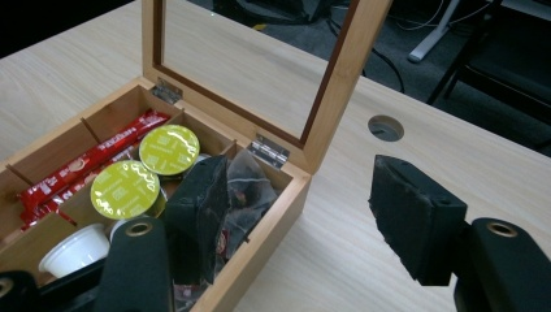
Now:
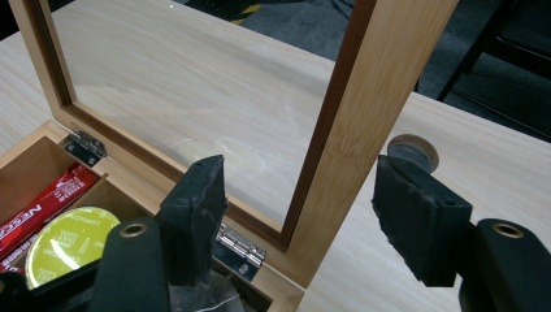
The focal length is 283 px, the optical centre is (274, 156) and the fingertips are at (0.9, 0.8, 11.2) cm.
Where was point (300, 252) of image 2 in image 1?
[312, 147]
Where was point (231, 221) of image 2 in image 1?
[268, 133]
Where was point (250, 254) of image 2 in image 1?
[278, 155]
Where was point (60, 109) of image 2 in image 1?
[152, 67]
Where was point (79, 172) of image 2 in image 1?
[156, 113]
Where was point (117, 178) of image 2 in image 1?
[191, 111]
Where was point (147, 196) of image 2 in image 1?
[212, 122]
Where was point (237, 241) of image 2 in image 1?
[270, 149]
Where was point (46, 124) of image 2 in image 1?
[138, 78]
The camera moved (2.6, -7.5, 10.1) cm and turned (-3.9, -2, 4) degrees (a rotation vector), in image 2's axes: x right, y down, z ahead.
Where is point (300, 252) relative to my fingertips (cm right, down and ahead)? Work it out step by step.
Match in image 1: (312, 147)
Lens distortion: small
Corrected for the turn = (312, 147) rotated by (3.9, 2, -4) degrees = (321, 125)
Disparity in y = 125 − 252 = -127 px
Pixels from centre = 125 − 156 = -31 px
Depth = (focal length × move down − pixels from centre × move ahead) ÷ disparity = (283 × (-7.5) − (-31) × 10.1) ÷ (-127) = (-2122.5 − (-313.1)) ÷ (-127) = -1809.4 ÷ (-127) = 14.2 cm
Right of the camera = (x − centre x) × depth ÷ focal length = (300 − 274) × 14.2 ÷ 283 = 1.3 cm
Down from the camera = (y − centre y) × depth ÷ focal length = (252 − 156) × 14.2 ÷ 283 = 4.8 cm
Offset = (right, down, depth) − fingertips = (1.3, 4.8, 14.2) − (0.9, 0.8, 11.2) = (0.4, 4.0, 3.0) cm
Between the fingers? no
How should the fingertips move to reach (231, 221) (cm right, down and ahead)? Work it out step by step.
Match in image 1: (268, 133)
Lens distortion: small
Corrected for the turn = (268, 133) rotated by (3.9, 2, -4) degrees = (276, 114)
Disparity in y = 114 − 221 = -107 px
Pixels from centre = 114 − 156 = -42 px
Depth = (focal length × move down − pixels from centre × move ahead) ÷ disparity = (283 × (-7.5) − (-42) × 10.1) ÷ (-107) = (-2122.5 − (-424.2)) ÷ (-107) = -1698.3 ÷ (-107) = 15.9 cm
Right of the camera = (x − centre x) × depth ÷ focal length = (231 − 274) × 15.9 ÷ 283 = -2.4 cm
Down from the camera = (y − centre y) × depth ÷ focal length = (221 − 156) × 15.9 ÷ 283 = 3.7 cm
Offset = (right, down, depth) − fingertips = (-2.4, 3.7, 15.9) − (0.9, 0.8, 11.2) = (-3.3, 2.9, 4.7) cm
Between the fingers? no
